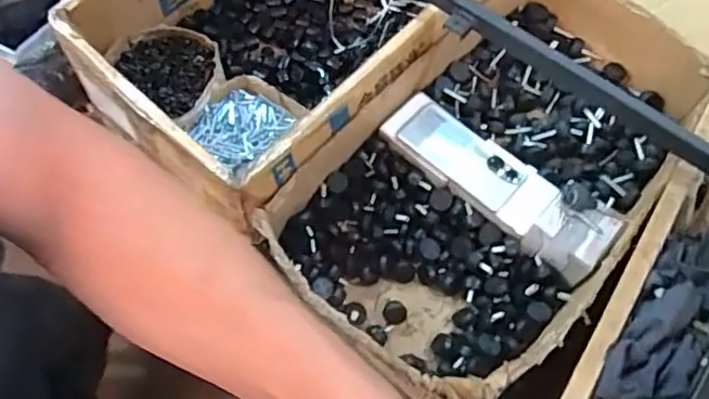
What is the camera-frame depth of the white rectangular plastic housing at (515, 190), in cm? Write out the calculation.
Edge pixels: (400, 107), (603, 256)
Actual size across the view ≈ 31.3 cm
Size in pixels = √((603 - 400)² + (256 - 107)²) = 252 px
Focal length ≈ 640 px
Distance from the camera = focal length · actual size / size in pixels = 640 · 31.3 / 252 = 79.5 cm
